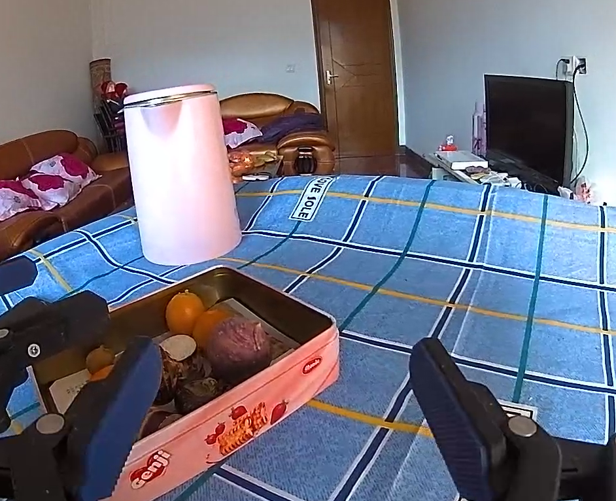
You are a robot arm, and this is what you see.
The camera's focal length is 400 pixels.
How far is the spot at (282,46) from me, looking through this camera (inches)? Roughly 156.2 inches
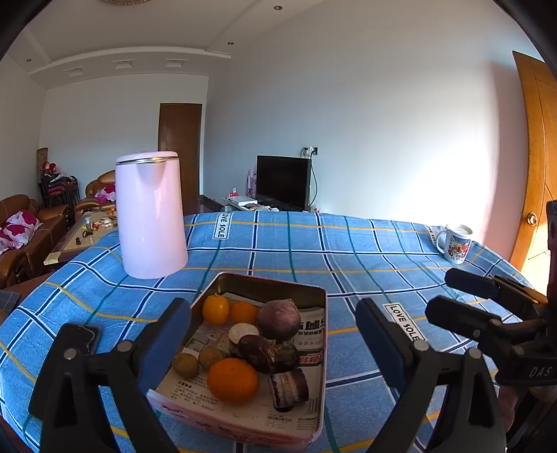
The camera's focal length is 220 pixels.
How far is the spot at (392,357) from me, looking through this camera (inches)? Roughly 2.6 inches
